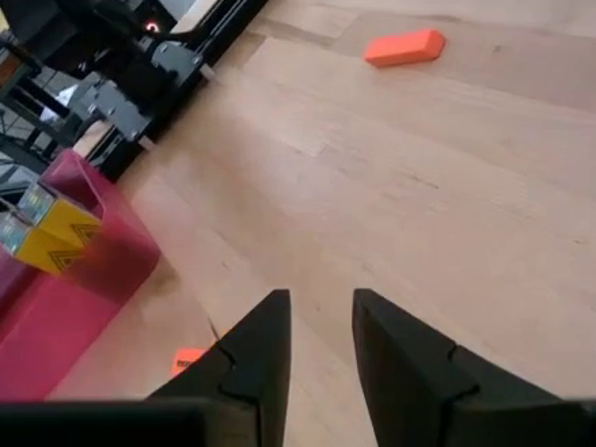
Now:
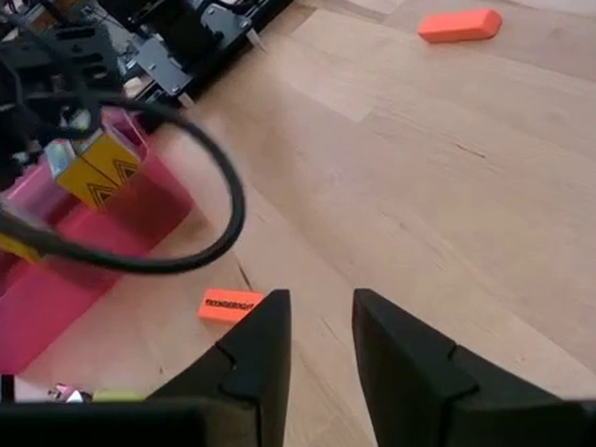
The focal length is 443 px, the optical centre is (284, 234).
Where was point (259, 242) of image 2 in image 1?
[227, 293]
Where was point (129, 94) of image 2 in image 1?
[91, 141]
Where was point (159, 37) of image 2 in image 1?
[112, 83]
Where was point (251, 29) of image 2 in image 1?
[204, 64]
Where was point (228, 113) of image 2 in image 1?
[190, 153]
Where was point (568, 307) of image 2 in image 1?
[533, 350]
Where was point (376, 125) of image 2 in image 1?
[332, 159]
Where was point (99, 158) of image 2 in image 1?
[57, 225]
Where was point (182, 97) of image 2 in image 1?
[142, 140]
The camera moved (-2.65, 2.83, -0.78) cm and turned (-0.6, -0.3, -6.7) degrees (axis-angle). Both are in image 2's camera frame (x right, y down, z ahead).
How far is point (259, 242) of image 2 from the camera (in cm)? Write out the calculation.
Match in image 1: (227, 293)
Lens distortion: small
Corrected for the turn = (227, 293) rotated by (0.6, 0.3, 6.7) degrees = (223, 281)
Parallax in y = 281 - 242 = 39 px
Pixels from centre = 281 - 234 = 47 px
Depth = (focal length × move down - pixels from centre × move ahead) / parallax = (443 × 2.83 - 47 × (-0.78)) / 39 = (1253.69 - (-36.66)) / 39 = 1290.35 / 39 = 33.1 cm
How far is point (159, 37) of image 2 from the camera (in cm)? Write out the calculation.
Match in image 1: (112, 83)
Lens distortion: small
Corrected for the turn = (112, 83) rotated by (0.6, 0.3, 6.7) degrees = (133, 59)
Parallax in x = 133 - 159 = -26 px
Pixels from centre = 133 - 284 = -151 px
Depth = (focal length × move right - pixels from centre × move ahead) / parallax = (443 × (-2.65) - (-151) × (-0.78)) / (-26) = (-1173.95 - 117.78) / (-26) = -1291.73 / (-26) = 49.7 cm
